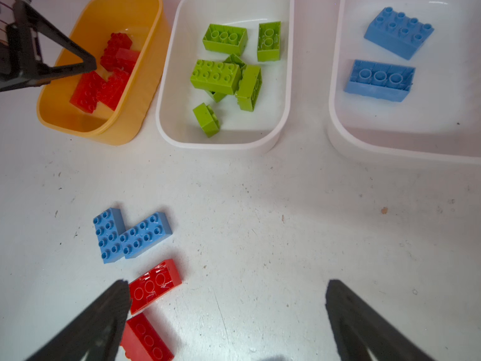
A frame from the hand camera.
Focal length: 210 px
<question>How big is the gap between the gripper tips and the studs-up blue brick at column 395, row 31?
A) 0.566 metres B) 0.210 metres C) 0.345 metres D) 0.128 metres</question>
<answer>C) 0.345 metres</answer>
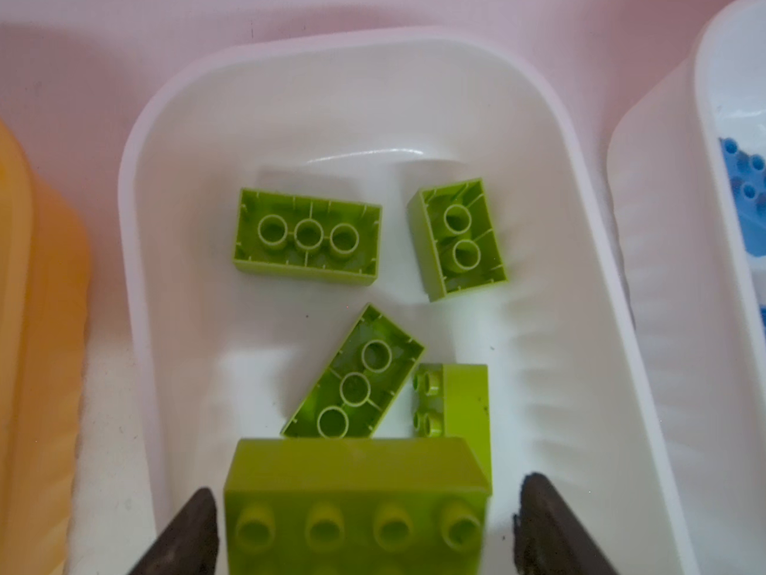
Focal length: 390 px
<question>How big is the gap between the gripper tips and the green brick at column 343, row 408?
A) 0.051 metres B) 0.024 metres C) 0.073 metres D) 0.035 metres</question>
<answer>C) 0.073 metres</answer>
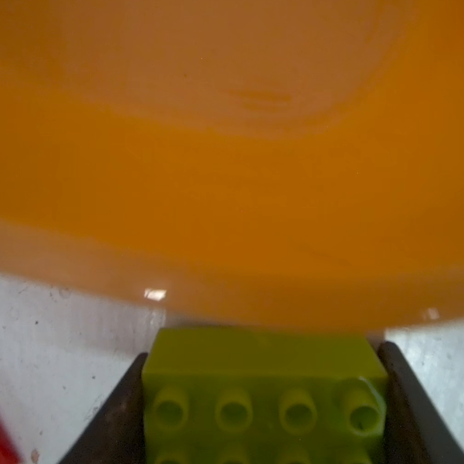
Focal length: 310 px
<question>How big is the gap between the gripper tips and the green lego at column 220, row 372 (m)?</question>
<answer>0.021 metres</answer>
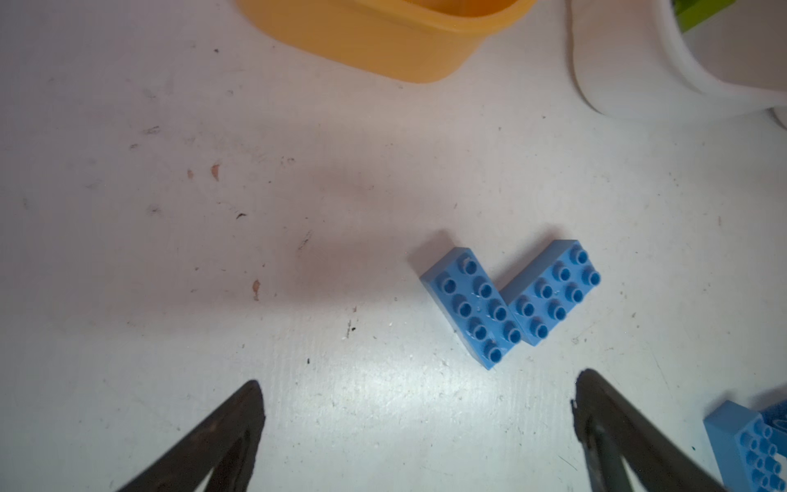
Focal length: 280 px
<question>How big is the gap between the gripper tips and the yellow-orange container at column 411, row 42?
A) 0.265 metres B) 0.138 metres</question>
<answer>B) 0.138 metres</answer>
